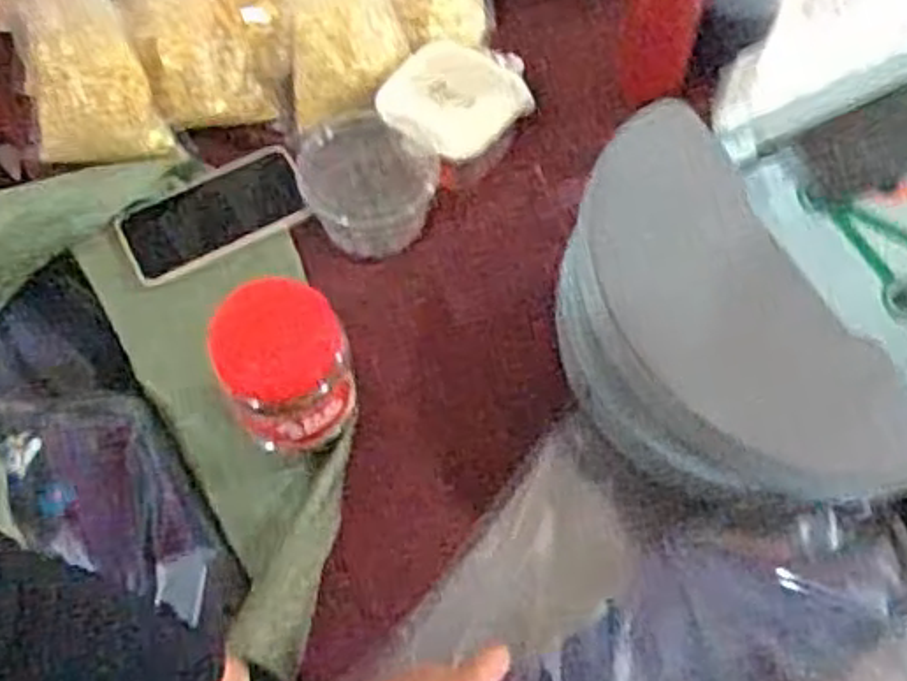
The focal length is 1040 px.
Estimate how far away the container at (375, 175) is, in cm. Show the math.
Edge pixels: (367, 109), (367, 260)
Actual span ≈ 12.7 cm
Apparent span = 260 − 109 = 151 px
Distance from the camera = focal length × actual span / apparent span = 1040 × 12.7 / 151 = 87.5 cm
